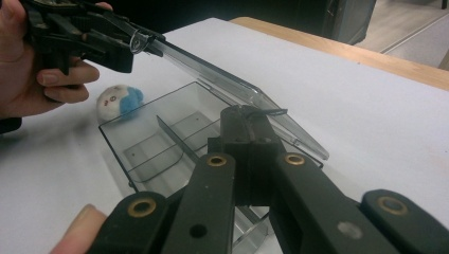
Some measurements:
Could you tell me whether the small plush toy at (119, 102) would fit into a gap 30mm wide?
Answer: nope
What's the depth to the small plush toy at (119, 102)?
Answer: about 0.298m
